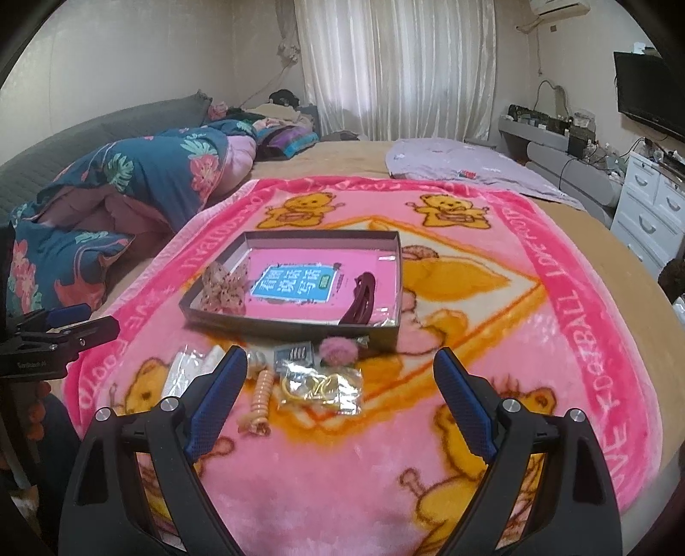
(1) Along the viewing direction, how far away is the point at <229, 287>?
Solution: 14.9 in.
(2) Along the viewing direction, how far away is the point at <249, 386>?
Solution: 10.1 in.
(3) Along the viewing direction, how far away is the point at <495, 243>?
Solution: 17.9 in.
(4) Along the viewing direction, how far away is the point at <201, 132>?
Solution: 28.3 in.
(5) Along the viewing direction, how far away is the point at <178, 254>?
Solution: 21.0 in.
